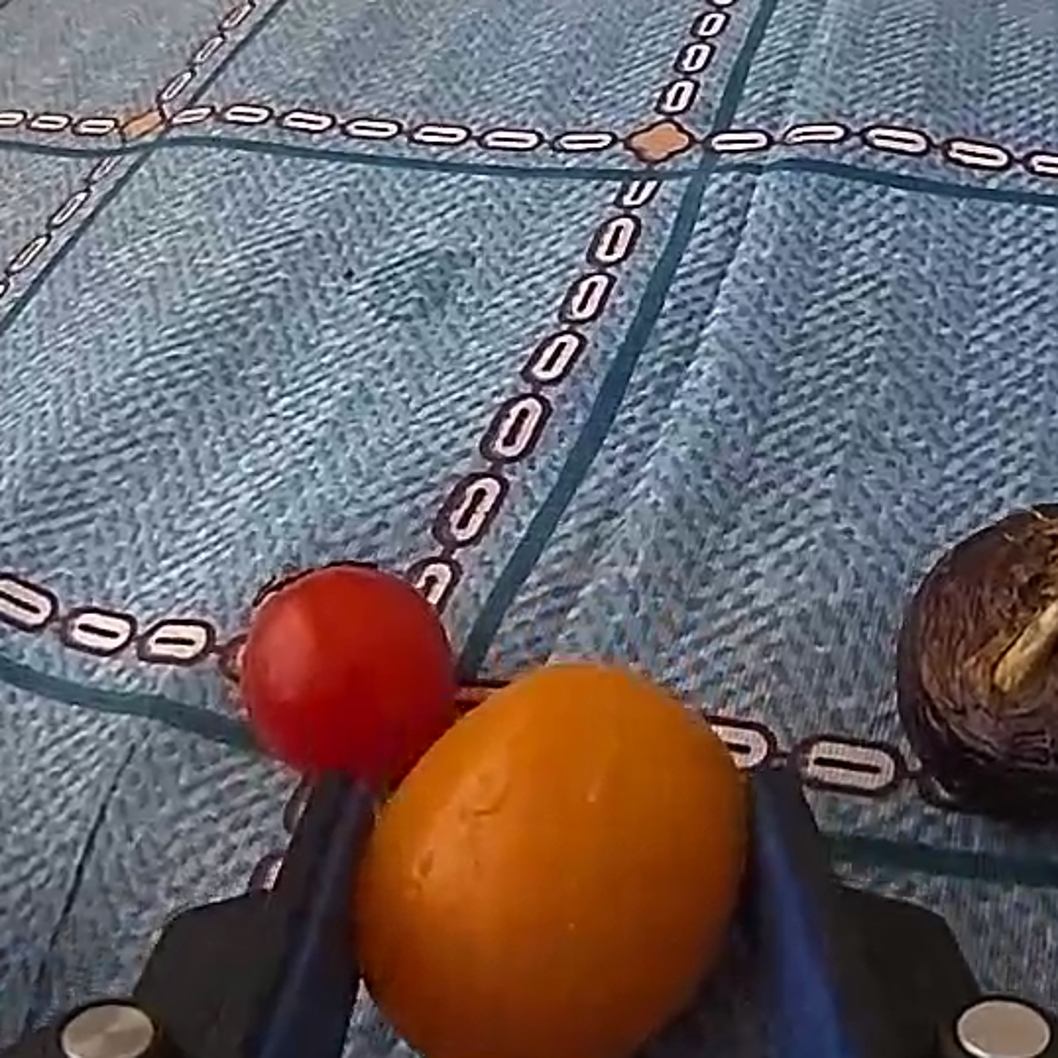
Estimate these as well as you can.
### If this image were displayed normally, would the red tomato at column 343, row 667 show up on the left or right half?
left

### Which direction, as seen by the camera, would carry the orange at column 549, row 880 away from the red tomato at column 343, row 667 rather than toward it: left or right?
right

